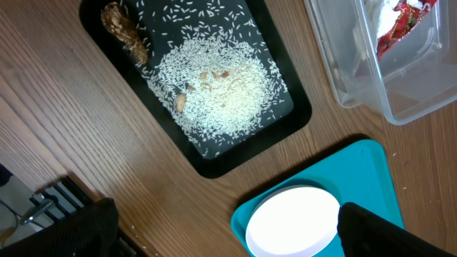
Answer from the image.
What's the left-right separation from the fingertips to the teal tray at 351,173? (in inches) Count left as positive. -9.0
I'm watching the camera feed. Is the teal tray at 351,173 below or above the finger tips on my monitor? above
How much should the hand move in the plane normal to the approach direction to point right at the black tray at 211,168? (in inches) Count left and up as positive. 1.1, -5.6
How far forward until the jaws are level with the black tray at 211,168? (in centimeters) 22.9
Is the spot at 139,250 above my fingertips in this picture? no
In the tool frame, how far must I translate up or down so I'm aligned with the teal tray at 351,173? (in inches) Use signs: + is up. -7.6
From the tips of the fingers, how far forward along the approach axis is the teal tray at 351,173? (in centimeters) 28.1
